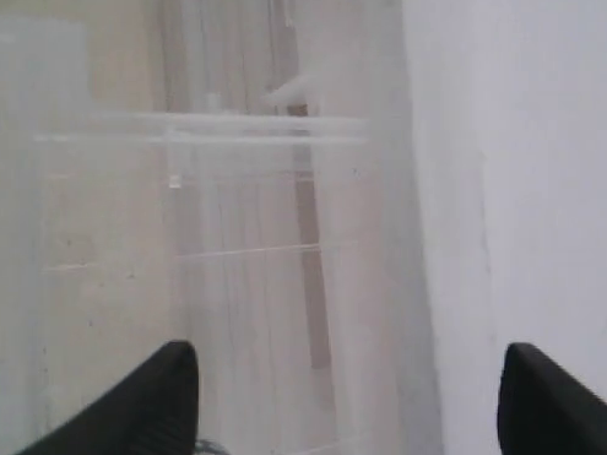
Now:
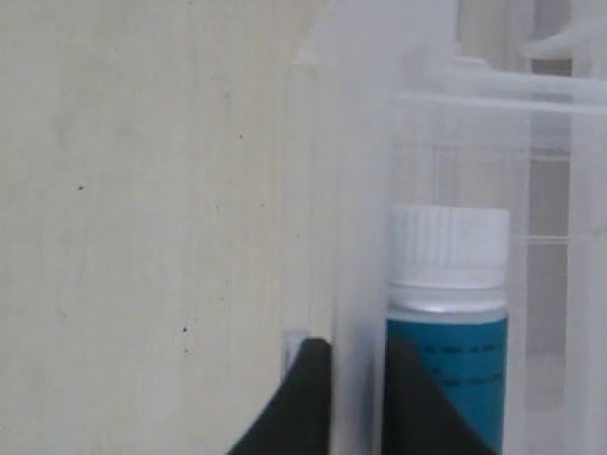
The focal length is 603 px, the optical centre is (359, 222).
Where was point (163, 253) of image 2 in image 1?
out of view
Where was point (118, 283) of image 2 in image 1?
out of view
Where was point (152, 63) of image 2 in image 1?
out of view
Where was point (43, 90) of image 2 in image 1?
out of view
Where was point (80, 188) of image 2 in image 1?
out of view
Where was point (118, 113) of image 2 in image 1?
out of view
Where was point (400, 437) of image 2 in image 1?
on the gripper
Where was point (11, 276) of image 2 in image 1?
out of view
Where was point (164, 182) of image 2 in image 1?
out of view
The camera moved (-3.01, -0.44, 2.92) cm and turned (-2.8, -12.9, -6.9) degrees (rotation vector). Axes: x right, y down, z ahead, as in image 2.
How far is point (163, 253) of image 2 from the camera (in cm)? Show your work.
Same point in image 1: out of view, so can't triangulate
Estimated depth ≈ 30.1 cm
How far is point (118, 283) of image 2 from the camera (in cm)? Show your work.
Same point in image 1: out of view, so can't triangulate
Estimated depth ≈ 29.5 cm
